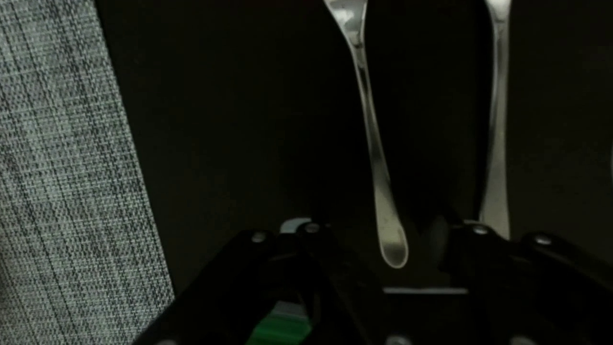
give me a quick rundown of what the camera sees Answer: It's a dim view of a dark surface with two shiny metal utensils whose top ends are cut off by the frame. A grey woven mat is also in view, and black gripper parts come in along the bottom with a patch of green there.
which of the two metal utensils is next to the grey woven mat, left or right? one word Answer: Left
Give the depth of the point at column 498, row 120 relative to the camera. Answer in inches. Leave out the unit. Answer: 6.2
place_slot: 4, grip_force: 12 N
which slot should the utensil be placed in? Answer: It should go in slot 4.
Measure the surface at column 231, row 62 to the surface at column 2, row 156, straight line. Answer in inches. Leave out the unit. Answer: 5.1
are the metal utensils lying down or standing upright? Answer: They're lying down on the dark surface.
